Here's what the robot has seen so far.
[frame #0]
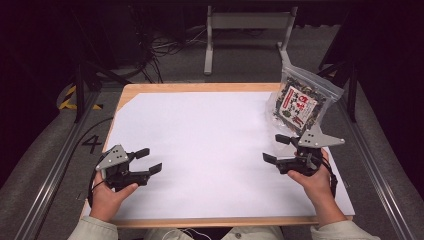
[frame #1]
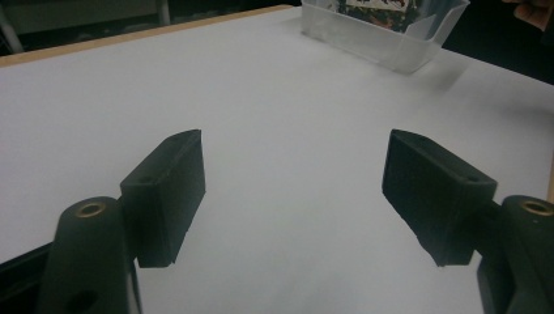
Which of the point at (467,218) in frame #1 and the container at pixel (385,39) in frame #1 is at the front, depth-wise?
point at (467,218) in frame #1
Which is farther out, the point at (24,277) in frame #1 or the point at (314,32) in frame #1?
point at (314,32) in frame #1
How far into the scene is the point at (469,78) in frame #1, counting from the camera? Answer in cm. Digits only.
45.6
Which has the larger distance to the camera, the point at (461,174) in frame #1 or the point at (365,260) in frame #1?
point at (365,260) in frame #1
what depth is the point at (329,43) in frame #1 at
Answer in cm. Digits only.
48.1
